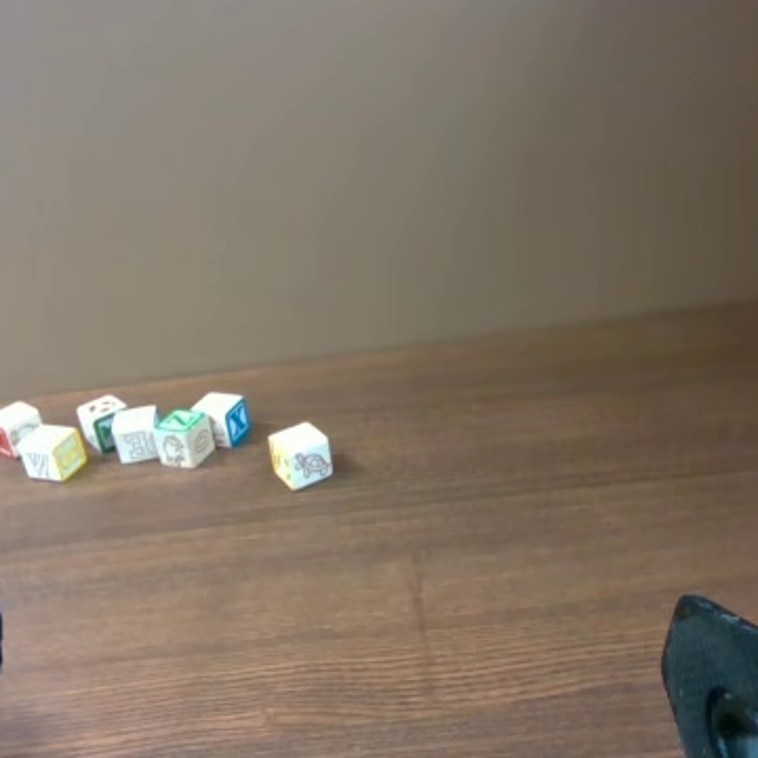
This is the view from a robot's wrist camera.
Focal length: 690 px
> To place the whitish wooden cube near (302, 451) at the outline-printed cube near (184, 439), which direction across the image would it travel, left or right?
Left
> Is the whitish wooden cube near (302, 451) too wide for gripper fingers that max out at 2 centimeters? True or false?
True
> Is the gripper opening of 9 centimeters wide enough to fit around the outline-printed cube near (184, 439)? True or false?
True
